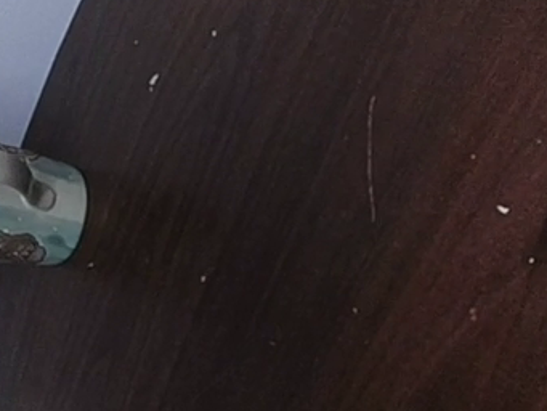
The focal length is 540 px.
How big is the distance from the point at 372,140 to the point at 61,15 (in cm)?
35.1

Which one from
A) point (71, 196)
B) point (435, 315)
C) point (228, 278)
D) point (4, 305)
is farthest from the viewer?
point (4, 305)

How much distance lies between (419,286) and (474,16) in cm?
11.3

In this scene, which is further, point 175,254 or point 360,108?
point 175,254

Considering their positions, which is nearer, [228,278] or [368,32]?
[368,32]

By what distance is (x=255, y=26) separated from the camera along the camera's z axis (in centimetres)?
28.8

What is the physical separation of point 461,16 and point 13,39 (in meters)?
0.378

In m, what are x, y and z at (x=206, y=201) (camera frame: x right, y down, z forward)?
(-0.035, -0.002, 0.282)

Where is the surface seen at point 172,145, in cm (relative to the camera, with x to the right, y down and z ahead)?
(-5.9, -3.6, 31.1)

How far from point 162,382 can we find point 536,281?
19.8 cm

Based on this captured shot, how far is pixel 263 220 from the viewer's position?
0.254 metres

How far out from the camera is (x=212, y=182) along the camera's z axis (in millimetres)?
282

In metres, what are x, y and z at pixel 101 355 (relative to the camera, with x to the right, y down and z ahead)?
(-0.108, 0.092, 0.317)

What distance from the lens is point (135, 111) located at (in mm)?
343

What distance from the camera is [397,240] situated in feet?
0.684

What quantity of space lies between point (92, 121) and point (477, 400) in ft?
1.046

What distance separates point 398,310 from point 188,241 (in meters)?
0.127

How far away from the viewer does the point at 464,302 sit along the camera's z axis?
185 millimetres

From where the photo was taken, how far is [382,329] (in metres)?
0.204

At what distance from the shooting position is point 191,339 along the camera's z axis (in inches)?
10.55

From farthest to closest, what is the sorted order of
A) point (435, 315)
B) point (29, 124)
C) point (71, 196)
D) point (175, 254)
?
point (29, 124) > point (71, 196) > point (175, 254) > point (435, 315)

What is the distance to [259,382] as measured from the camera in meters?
0.236

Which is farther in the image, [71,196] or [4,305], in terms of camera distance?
[4,305]
